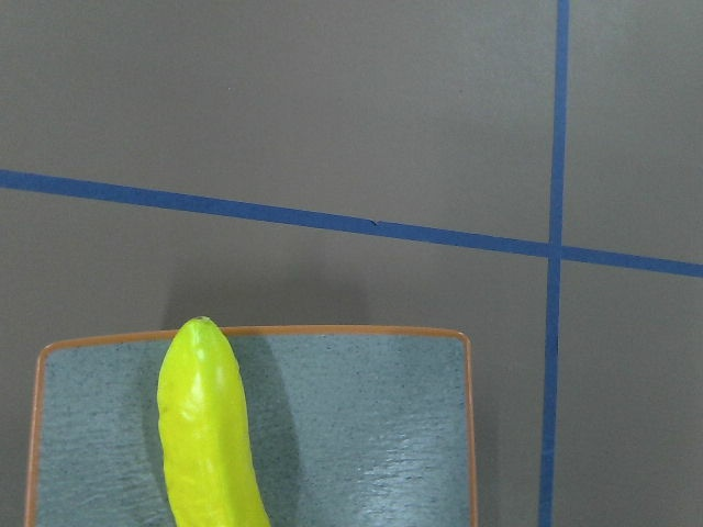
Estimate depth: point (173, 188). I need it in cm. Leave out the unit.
31.0
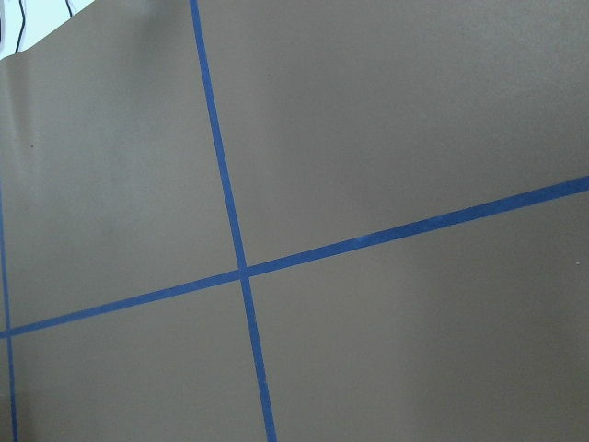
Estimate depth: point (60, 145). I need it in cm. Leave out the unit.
56.7
